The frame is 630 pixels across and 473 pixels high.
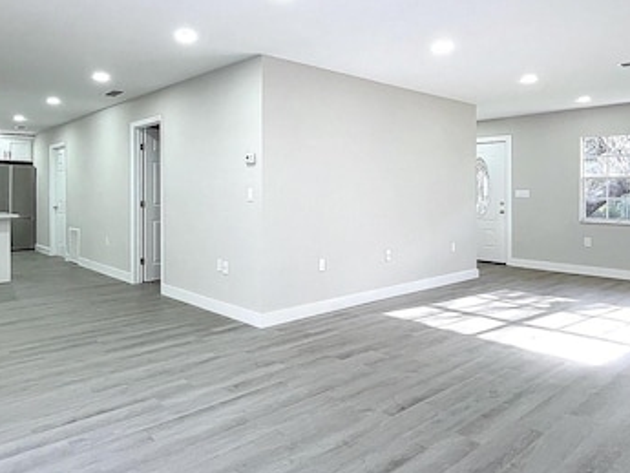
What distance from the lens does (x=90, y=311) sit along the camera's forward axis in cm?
527

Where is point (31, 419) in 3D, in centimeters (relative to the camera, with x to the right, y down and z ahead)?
(-160, 100, 282)

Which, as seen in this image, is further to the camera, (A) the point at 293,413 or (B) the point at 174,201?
(B) the point at 174,201

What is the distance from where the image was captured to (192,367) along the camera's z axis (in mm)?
3641

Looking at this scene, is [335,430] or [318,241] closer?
[335,430]

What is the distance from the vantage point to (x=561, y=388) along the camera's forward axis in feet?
11.2

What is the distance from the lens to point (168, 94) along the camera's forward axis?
19.0ft

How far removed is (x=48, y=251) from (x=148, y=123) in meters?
5.16

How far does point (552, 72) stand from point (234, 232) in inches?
148

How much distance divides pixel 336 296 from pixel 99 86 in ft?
12.3

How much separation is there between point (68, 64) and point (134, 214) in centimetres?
256

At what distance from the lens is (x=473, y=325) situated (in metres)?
4.88

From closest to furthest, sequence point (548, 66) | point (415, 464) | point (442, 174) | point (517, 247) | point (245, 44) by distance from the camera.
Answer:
point (415, 464), point (245, 44), point (548, 66), point (442, 174), point (517, 247)

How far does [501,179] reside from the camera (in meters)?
8.70

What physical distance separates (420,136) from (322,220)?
2.08 meters

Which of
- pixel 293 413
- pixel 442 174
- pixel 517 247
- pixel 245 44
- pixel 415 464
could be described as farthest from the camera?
pixel 517 247

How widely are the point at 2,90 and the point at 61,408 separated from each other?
467 cm

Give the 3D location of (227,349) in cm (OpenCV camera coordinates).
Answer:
(-72, 88, 405)

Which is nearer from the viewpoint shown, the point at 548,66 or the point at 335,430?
the point at 335,430

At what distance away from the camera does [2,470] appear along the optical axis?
233 cm

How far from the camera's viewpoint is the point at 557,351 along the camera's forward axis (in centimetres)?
415

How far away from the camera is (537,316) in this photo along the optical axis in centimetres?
525

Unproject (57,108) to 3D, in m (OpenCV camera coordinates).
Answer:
(-3.95, -1.97, 7.17)
